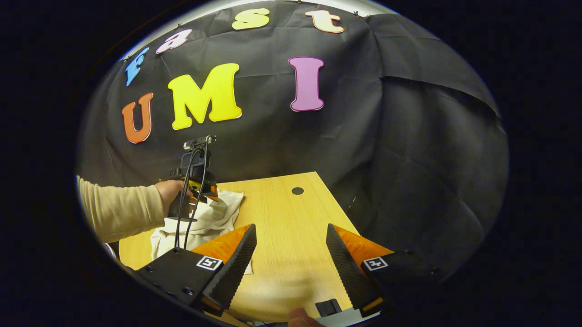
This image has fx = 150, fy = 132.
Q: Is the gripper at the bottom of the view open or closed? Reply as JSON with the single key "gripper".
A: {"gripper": "open"}
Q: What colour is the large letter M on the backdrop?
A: The letter M is yellow.
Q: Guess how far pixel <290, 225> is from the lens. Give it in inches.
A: 18.4
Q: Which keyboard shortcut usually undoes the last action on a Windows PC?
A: Ctrl+Z
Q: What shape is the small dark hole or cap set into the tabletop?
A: Round
